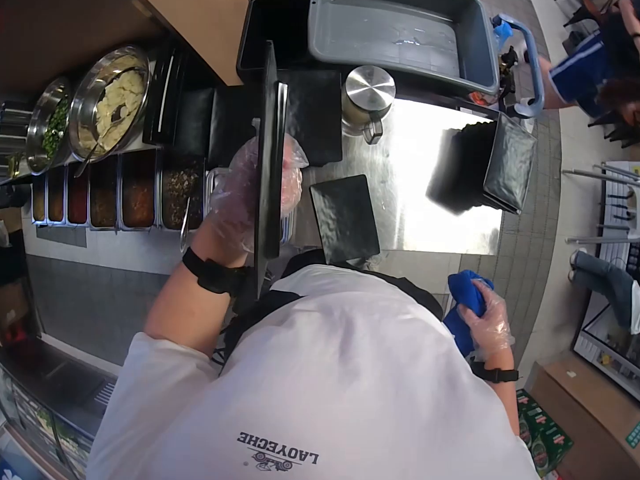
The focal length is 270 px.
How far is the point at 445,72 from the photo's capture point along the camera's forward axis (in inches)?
24.89

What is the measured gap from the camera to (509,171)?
0.495m

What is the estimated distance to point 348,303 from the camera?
1.170ft

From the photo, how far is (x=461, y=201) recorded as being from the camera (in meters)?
0.686

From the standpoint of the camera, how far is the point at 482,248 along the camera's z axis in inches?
26.74

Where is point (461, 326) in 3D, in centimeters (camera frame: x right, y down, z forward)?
(27.8, 16.9, 46.2)

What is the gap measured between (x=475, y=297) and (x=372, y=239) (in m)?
0.283

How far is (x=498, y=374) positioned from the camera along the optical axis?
36.6cm

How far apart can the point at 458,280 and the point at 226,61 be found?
827 millimetres

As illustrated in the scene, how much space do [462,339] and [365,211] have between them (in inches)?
14.28

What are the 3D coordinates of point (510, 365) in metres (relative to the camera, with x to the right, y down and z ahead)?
(0.348, 0.230, 0.368)

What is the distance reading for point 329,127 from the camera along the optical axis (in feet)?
1.577

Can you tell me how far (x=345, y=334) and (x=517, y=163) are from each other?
21.77 inches

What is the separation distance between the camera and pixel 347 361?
0.249 m

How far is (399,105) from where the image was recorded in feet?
4.698

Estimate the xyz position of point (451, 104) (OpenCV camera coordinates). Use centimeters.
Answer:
(45.7, -47.4, 78.2)

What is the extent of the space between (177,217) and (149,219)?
0.131 metres

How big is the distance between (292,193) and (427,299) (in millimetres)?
288
